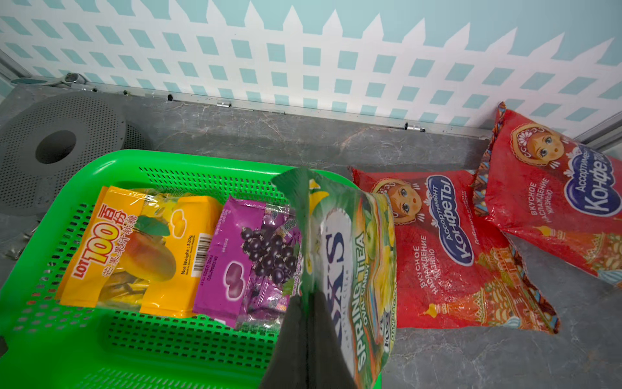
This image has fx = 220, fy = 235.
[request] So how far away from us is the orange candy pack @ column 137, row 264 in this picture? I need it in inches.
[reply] Around 10.3 in
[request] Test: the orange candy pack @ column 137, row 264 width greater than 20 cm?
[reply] No
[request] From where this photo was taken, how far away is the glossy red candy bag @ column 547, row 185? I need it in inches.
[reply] Around 13.2 in
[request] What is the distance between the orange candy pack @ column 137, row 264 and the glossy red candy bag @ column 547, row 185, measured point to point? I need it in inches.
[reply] Around 23.1 in
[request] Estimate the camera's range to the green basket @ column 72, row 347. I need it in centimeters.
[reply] Around 25.9 cm
